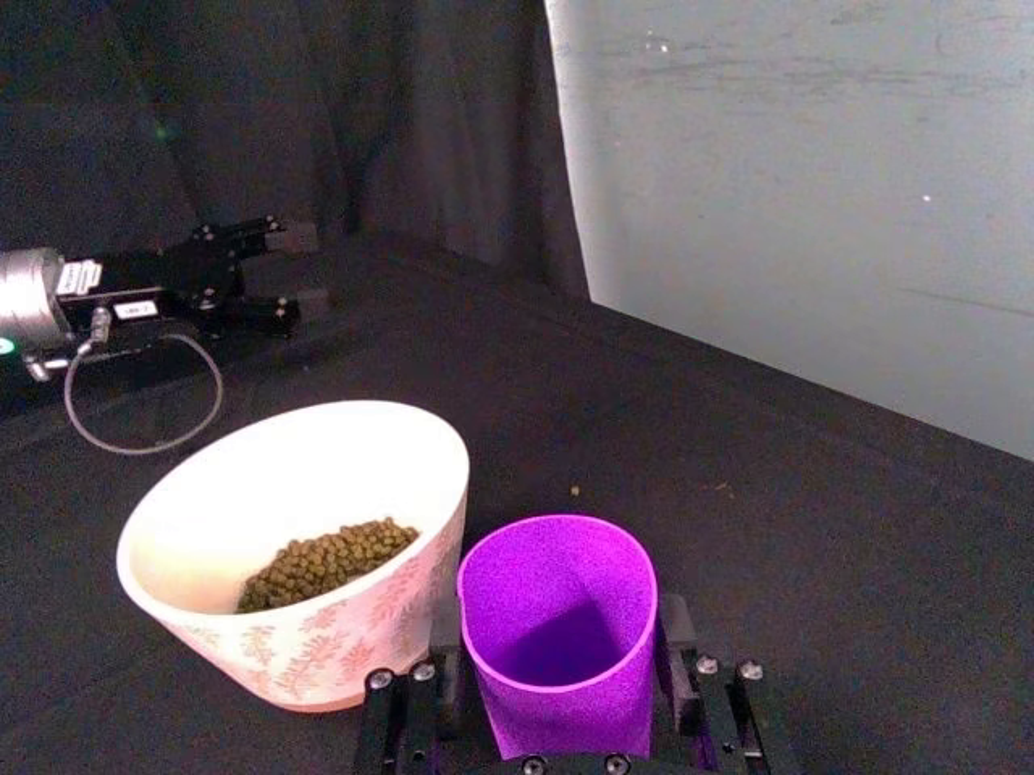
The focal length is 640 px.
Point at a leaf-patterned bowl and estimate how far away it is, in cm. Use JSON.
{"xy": [317, 469], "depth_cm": 31.0}
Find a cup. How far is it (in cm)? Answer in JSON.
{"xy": [558, 588], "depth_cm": 17.5}
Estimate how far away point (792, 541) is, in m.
0.30
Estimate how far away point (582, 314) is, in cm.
54.4
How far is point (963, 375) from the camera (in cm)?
61.9
